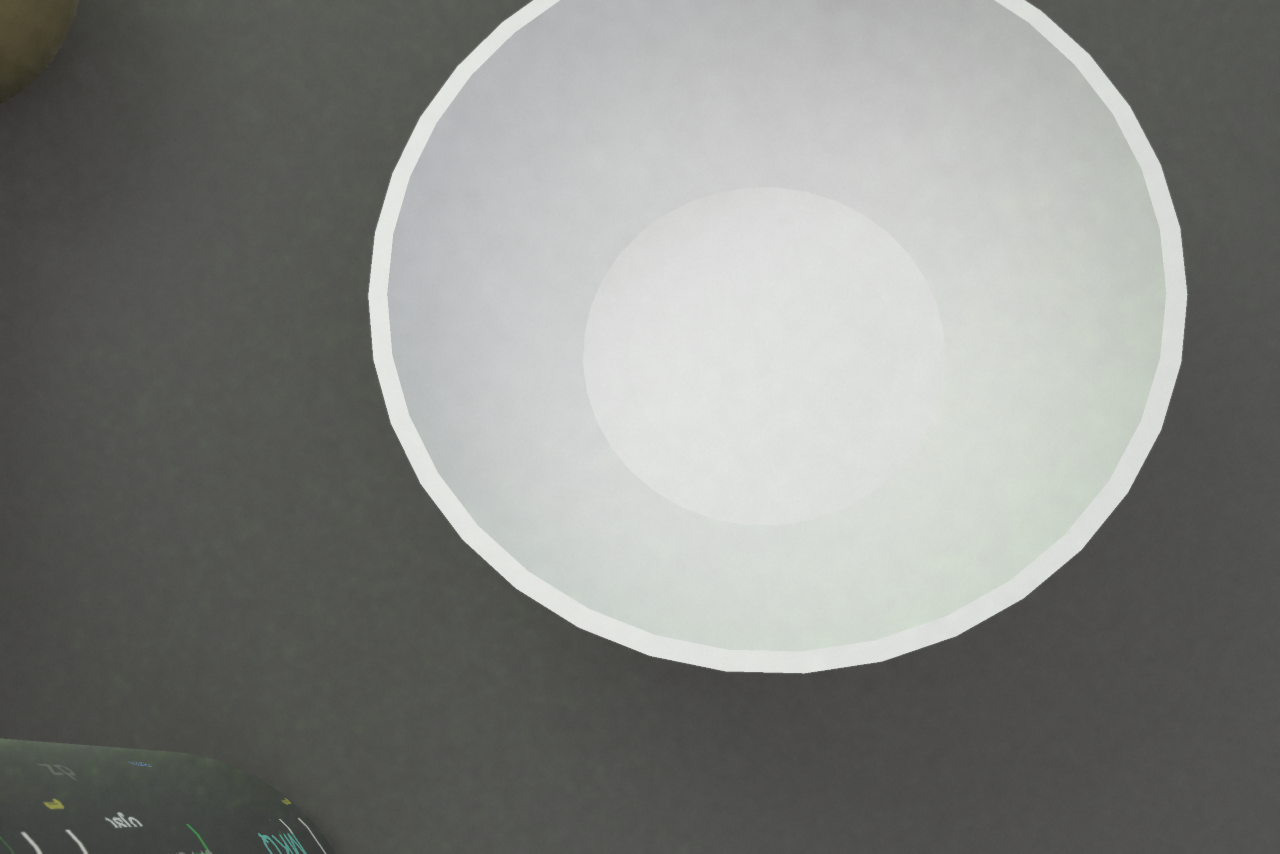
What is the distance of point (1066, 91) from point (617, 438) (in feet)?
0.31

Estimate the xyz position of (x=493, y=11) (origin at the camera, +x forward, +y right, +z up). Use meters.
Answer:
(0.254, -0.031, 0.088)

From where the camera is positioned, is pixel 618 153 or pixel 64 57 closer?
pixel 618 153

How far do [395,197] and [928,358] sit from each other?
98 mm

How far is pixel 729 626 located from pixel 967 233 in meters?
0.09

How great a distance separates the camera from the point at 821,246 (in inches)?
8.97

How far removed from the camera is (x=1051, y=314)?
8.05 inches

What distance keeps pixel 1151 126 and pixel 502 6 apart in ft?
0.44

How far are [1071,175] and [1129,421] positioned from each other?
4.7 cm

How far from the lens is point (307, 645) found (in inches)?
8.57

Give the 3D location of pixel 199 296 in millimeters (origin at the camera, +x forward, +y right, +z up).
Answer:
(240, -88, 26)

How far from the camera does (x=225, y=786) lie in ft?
0.61

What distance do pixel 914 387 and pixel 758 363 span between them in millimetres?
29

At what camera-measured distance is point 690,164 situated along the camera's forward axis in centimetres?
23.0

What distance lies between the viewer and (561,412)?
0.713 ft

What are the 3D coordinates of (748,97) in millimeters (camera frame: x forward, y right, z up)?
(225, 20, 62)

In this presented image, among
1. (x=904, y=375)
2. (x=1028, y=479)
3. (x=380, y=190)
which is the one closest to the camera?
(x=1028, y=479)

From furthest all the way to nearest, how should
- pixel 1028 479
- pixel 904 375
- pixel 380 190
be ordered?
pixel 380 190 > pixel 904 375 > pixel 1028 479

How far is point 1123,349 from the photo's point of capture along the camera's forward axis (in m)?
0.19

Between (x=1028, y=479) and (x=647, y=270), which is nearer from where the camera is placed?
(x=1028, y=479)

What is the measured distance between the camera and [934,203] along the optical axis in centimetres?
22.1

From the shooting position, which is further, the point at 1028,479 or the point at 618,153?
the point at 618,153

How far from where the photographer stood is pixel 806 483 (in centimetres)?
21.5
